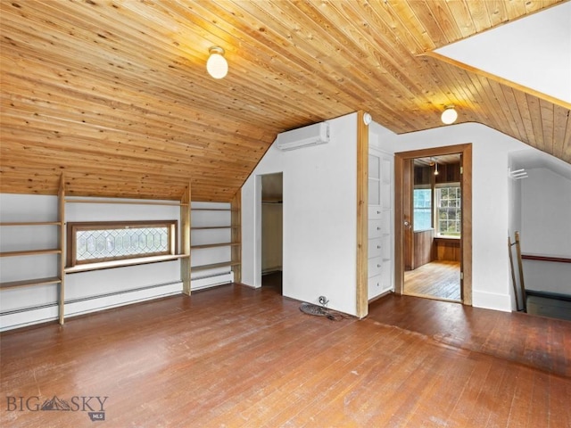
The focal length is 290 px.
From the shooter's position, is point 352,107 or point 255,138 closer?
point 352,107

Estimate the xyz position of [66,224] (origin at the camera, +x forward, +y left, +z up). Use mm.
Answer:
(3572, 2745, -129)

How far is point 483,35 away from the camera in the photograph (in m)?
1.80

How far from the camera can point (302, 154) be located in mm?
4102

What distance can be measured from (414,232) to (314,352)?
478 cm

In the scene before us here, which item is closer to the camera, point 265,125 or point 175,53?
point 175,53

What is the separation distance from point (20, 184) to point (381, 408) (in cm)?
414

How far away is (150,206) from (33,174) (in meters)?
1.45

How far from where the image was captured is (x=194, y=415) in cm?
182

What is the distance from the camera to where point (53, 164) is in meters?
3.13

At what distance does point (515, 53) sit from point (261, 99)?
7.02 ft

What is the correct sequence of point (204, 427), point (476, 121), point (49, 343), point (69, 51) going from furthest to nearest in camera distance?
1. point (476, 121)
2. point (49, 343)
3. point (69, 51)
4. point (204, 427)

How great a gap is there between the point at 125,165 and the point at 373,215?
11.1 feet

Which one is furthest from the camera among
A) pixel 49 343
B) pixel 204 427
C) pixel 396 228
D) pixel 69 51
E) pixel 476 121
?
pixel 396 228

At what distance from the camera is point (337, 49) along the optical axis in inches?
83.4

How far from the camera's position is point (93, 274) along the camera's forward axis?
3.78m

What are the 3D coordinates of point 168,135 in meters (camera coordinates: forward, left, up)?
(3.40, 1.40, 0.94)

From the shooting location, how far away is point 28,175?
3109 mm

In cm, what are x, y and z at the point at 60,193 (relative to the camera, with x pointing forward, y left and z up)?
(336, 265, 24)

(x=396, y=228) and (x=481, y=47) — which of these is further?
(x=396, y=228)

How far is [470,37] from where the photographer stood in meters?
1.86

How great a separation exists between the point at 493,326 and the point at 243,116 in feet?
12.4

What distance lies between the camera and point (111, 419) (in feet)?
5.81
